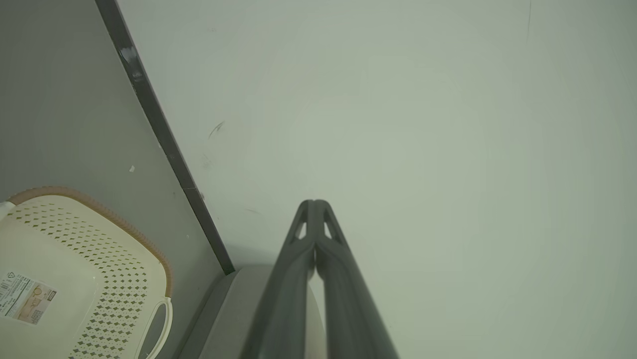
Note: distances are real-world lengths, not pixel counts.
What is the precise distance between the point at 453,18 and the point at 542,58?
7.23 inches

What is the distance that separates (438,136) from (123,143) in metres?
0.677

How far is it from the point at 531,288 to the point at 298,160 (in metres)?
0.795

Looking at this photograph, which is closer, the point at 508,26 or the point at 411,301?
the point at 508,26

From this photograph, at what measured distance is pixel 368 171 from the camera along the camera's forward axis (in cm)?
59.9

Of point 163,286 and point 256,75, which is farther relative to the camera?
point 256,75

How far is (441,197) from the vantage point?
0.607 meters

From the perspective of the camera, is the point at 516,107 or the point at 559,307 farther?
the point at 559,307

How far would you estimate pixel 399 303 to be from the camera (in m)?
0.781

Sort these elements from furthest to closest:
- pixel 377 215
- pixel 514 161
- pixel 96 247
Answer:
1. pixel 377 215
2. pixel 514 161
3. pixel 96 247

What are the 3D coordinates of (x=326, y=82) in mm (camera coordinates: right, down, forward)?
(15, -183, 497)

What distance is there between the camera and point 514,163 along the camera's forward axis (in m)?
0.532

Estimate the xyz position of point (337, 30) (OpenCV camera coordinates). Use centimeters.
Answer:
(3.4, -25.9, 44.4)

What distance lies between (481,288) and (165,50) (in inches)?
41.05

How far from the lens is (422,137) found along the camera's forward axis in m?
0.538

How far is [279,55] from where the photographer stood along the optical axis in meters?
0.479

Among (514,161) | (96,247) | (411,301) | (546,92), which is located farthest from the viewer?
(411,301)

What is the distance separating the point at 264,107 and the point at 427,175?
413mm

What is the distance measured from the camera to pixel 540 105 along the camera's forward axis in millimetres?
463

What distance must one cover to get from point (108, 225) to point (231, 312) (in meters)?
0.374

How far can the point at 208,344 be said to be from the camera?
1.741 feet

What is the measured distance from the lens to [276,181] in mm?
646

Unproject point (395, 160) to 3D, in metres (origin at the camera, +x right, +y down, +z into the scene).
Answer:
(0.181, -0.027, 0.576)
